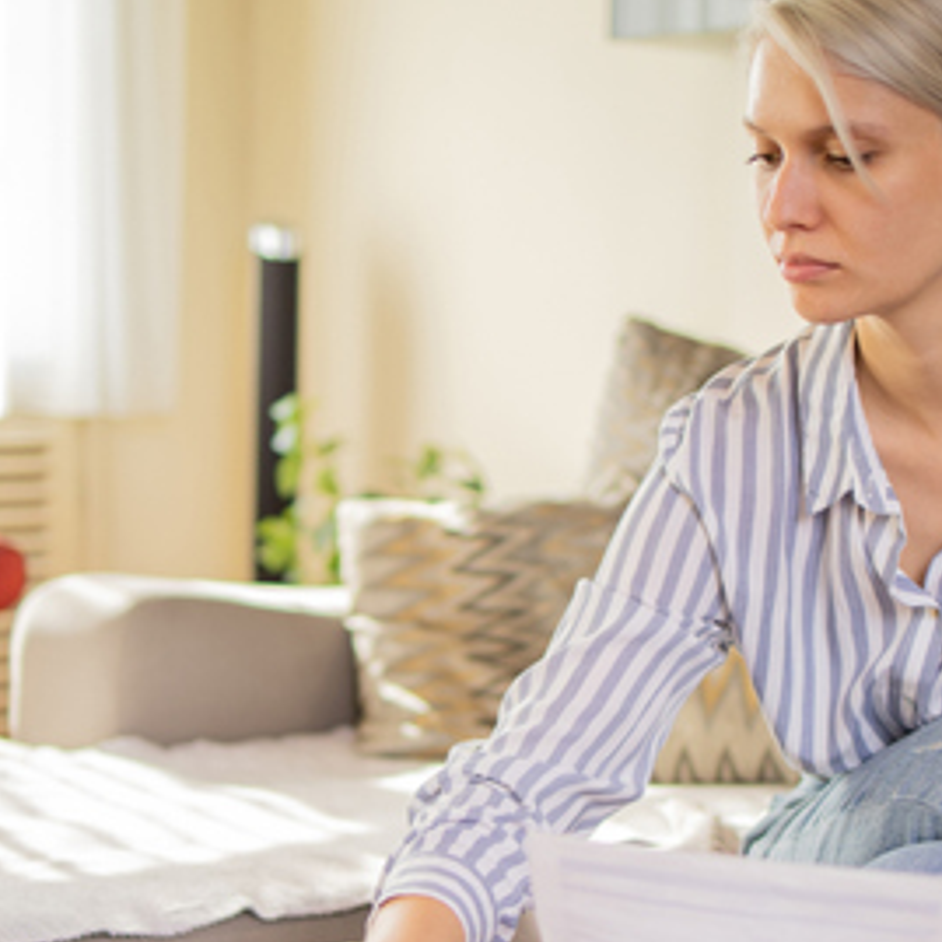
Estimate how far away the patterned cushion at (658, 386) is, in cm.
280.9
